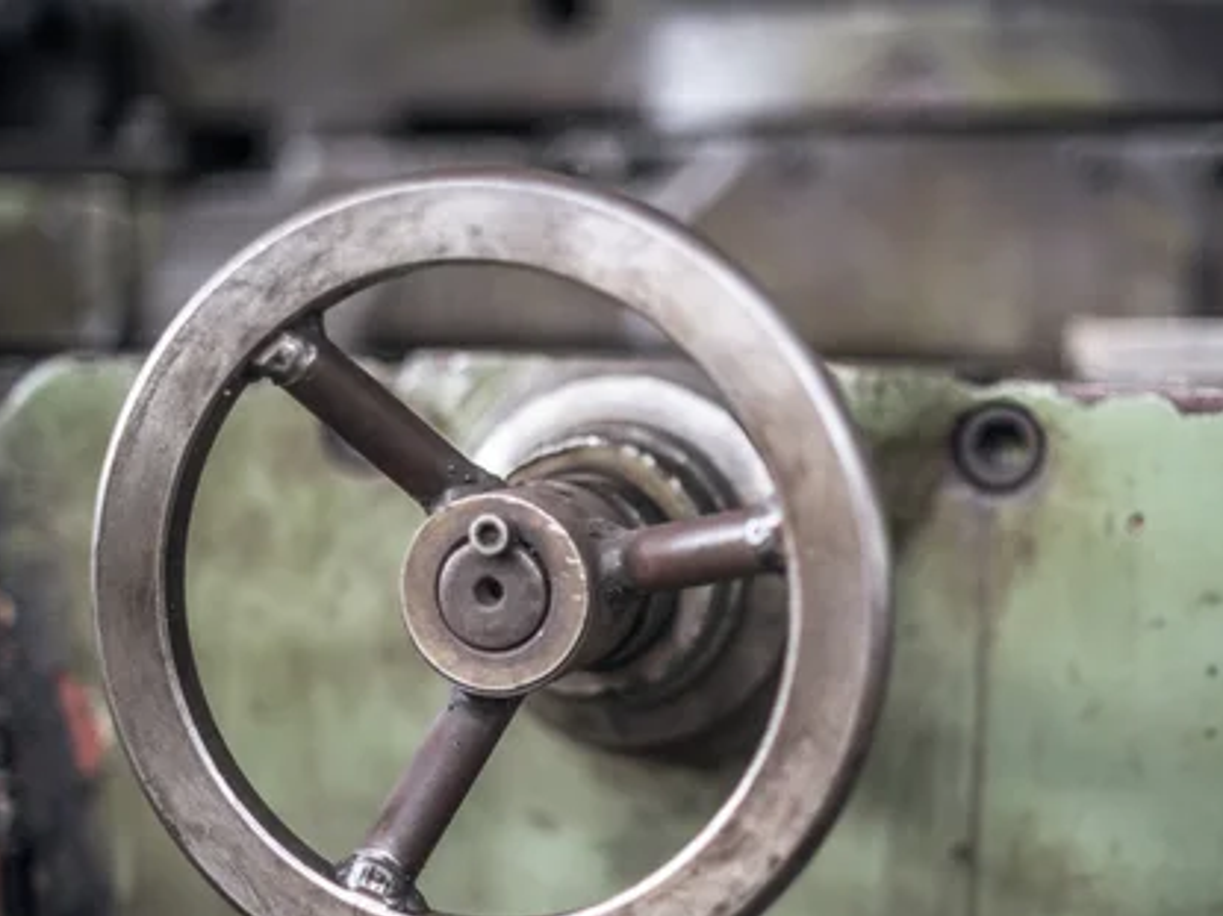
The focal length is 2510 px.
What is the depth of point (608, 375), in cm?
70.5
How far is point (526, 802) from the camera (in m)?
0.722
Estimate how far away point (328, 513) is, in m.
0.729
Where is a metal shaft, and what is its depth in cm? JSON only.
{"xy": [369, 419], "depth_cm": 61.4}
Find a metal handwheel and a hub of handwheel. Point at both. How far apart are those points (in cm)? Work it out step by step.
Metal handwheel: pixel (496, 593), depth: about 59.4 cm
Hub of handwheel: pixel (517, 587), depth: about 59.1 cm
Difference across the image: about 0.5 cm
Depth difference = 59.4 - 59.1 = 0.3 cm
Straight-line distance = sqrt(difference across the image^2 + depth difference^2) = sqrt(0.5^2 + 0.3^2) = 0.6 cm
